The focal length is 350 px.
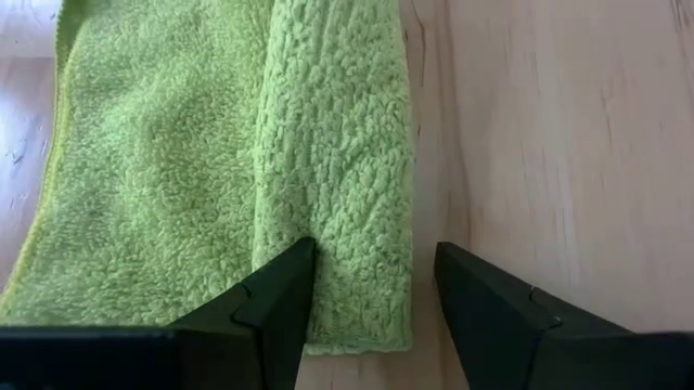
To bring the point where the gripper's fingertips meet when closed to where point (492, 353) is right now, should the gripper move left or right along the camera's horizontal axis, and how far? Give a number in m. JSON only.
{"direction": "right", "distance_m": 0.020}

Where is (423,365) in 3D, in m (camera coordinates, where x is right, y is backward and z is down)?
(0.021, -0.100, 0.048)

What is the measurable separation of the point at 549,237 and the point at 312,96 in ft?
0.26

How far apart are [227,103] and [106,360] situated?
0.10 metres

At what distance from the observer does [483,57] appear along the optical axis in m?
0.12

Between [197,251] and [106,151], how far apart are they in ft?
0.15

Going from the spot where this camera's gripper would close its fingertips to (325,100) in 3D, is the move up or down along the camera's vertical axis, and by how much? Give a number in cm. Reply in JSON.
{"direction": "up", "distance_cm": 4.6}

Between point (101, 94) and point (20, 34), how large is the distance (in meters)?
0.04

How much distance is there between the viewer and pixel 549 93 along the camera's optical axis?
114 mm

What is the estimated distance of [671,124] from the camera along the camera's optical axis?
0.362 feet

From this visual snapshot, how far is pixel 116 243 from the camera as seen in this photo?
10.7cm

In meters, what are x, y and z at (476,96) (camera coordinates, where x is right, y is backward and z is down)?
(0.042, -0.115, -0.033)

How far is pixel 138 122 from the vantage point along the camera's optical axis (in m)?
0.11

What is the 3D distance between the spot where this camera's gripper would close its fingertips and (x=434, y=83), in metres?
0.06

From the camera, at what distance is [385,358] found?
101mm

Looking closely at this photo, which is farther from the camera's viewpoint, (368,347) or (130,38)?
(130,38)

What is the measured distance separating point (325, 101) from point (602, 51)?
96mm

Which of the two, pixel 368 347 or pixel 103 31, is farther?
pixel 103 31

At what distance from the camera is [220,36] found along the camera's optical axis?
0.395ft

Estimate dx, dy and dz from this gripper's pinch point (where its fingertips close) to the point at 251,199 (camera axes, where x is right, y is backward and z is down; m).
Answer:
(-0.041, -0.002, -0.019)

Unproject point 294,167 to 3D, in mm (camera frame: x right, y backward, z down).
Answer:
(-16, -98, -9)

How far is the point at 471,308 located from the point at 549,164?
0.06 meters

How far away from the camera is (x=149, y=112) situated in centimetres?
11.4

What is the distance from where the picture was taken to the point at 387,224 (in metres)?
0.09
